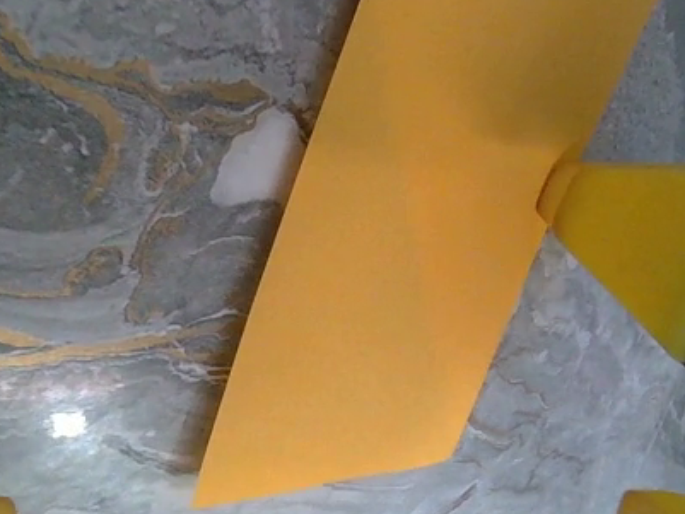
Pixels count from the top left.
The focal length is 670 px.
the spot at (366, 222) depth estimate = 13 cm
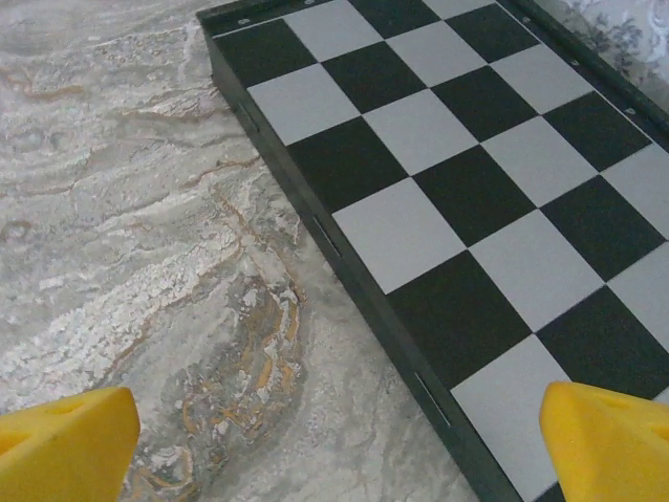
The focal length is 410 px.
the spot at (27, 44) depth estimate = 25 cm
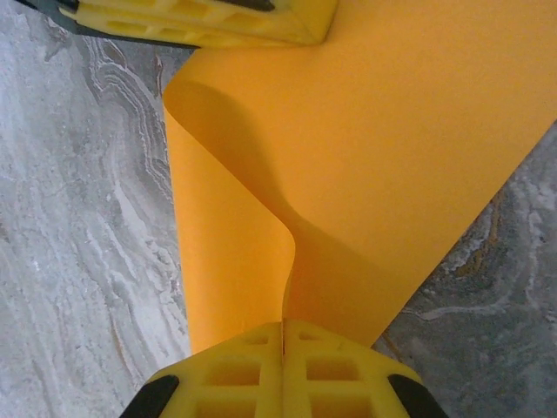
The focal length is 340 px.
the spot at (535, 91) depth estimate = 8 cm
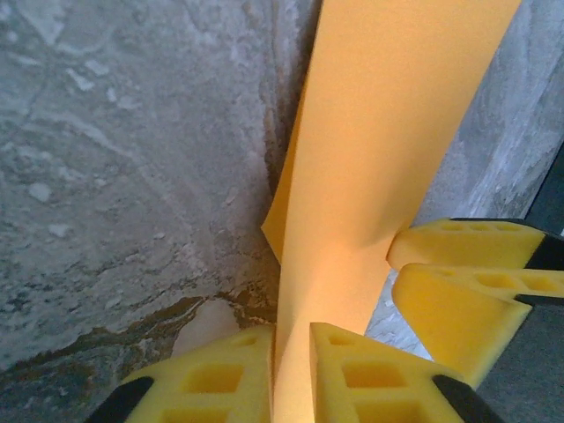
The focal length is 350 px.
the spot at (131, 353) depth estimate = 7 cm
